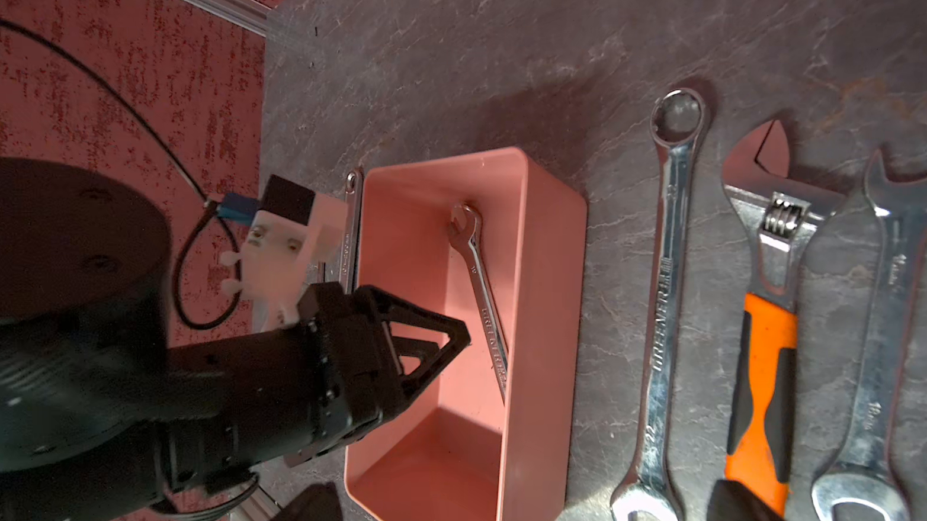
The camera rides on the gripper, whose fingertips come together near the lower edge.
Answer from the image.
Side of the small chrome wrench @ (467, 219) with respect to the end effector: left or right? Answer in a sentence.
I'm going with left.

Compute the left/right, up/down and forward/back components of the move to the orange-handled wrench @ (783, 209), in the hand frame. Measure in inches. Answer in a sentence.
5.3 in right, 1.1 in up and 5.3 in forward to get there.

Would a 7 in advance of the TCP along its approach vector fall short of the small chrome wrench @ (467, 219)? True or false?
True.

